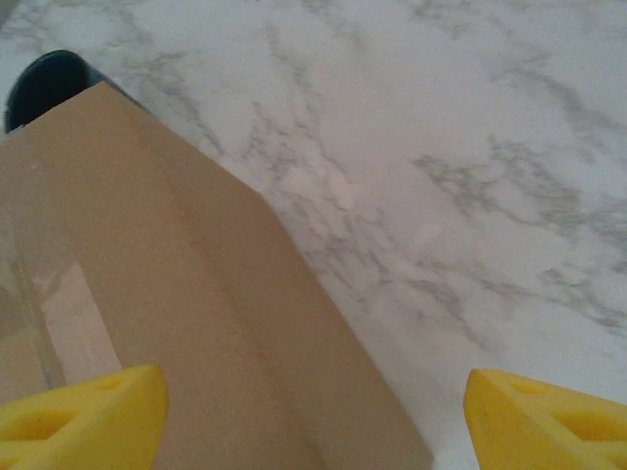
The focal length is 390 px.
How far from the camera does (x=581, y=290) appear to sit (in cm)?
24.5

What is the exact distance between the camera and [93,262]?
148 millimetres

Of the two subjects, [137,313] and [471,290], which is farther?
[471,290]

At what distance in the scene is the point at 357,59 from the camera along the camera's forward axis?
33.0cm

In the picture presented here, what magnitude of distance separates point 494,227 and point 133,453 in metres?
0.254

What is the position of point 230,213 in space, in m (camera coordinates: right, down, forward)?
(-0.045, -0.012, 0.215)

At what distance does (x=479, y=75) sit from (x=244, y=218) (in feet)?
0.685

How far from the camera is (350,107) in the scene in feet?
1.060

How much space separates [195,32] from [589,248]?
39.2 cm

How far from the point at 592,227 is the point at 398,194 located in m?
0.127

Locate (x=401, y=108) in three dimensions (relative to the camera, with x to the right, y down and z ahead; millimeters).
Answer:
(69, -99, 309)

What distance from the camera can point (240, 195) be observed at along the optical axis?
0.860ft

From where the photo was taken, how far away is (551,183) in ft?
0.867

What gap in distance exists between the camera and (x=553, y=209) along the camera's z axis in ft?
0.854

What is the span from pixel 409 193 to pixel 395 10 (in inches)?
6.40

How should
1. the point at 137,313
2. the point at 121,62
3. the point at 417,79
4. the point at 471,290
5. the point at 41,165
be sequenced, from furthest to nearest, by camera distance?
the point at 121,62 > the point at 417,79 > the point at 471,290 > the point at 41,165 > the point at 137,313

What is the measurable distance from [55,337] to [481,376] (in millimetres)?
142

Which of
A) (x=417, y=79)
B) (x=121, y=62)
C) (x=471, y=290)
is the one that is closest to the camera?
(x=471, y=290)

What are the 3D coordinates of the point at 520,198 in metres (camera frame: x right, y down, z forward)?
(0.142, -0.025, 0.268)

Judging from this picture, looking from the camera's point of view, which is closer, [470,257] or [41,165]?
[41,165]

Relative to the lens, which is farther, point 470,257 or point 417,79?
point 417,79

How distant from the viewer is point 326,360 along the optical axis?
20.2 cm

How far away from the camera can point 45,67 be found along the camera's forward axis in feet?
1.077
